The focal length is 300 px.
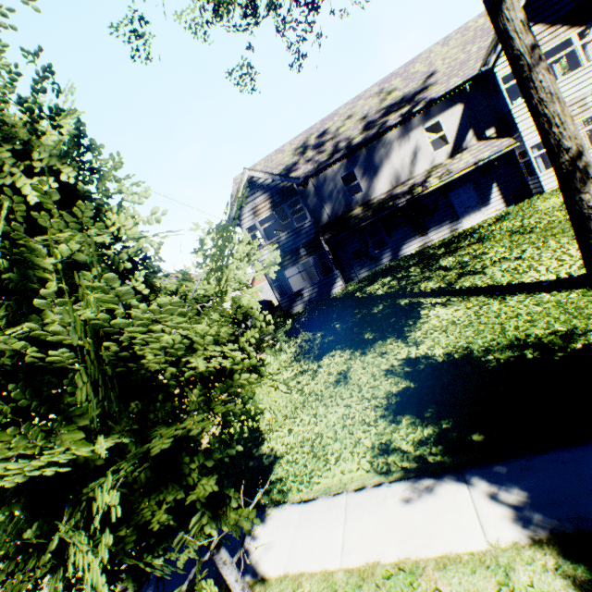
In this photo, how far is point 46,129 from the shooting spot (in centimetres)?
210

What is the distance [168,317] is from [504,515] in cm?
429

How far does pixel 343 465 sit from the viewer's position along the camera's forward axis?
17.8 feet

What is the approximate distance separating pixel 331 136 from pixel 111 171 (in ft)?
63.7

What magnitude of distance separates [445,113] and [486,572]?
18900 millimetres

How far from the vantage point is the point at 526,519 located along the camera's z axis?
3252mm

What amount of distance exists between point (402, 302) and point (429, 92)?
1315 centimetres

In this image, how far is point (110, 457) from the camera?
2064mm

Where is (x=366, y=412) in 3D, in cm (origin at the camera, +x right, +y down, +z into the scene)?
(155, 254, 648)

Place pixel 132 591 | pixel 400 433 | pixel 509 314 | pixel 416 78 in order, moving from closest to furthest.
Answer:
pixel 132 591, pixel 400 433, pixel 509 314, pixel 416 78

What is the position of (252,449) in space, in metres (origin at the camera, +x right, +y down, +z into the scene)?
(-1.12, 3.91, 7.55)

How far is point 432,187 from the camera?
51.1 feet

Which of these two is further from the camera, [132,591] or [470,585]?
[470,585]

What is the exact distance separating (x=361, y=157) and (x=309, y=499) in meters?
17.1

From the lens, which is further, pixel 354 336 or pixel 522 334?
pixel 354 336

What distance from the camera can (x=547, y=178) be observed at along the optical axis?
1434 centimetres

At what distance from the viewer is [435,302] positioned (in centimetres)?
923

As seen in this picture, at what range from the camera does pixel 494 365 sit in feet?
19.1

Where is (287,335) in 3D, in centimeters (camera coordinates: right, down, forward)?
(-39, 175, 1319)

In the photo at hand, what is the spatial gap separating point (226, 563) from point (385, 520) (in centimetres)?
235

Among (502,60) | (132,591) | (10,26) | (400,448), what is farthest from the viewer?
(502,60)

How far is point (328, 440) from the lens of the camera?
20.6 ft

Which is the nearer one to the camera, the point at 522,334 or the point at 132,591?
the point at 132,591
